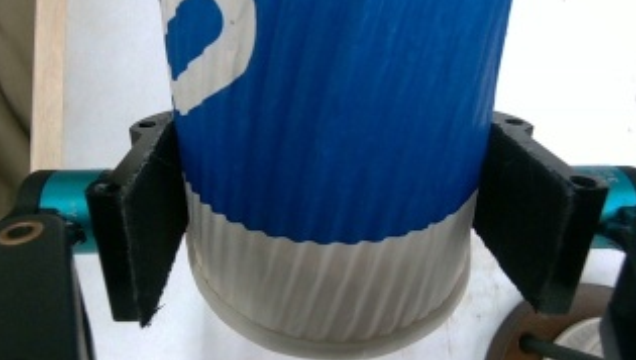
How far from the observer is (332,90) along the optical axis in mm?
64

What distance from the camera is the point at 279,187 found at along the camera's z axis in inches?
2.85

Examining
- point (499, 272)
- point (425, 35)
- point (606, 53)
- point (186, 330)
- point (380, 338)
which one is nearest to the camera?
point (425, 35)

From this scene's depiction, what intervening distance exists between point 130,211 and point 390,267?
47 mm

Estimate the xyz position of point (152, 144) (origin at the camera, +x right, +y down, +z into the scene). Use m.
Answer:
(-0.033, -0.007, 0.086)

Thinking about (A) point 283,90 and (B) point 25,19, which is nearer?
(A) point 283,90

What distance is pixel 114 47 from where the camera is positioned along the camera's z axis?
0.18 metres

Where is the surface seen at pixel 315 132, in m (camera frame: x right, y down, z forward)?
(0.000, -0.007, 0.067)

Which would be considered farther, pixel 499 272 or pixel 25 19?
pixel 25 19

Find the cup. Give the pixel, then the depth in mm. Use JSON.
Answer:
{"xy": [338, 124], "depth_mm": 66}

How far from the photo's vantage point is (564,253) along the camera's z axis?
78 mm

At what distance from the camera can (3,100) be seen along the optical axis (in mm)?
255

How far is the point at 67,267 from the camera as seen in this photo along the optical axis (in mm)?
60

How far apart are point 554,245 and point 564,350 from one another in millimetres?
131

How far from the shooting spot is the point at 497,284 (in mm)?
216

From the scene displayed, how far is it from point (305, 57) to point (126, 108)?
5.76 inches

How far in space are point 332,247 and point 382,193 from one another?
1.3 cm

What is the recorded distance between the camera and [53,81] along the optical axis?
0.583 ft
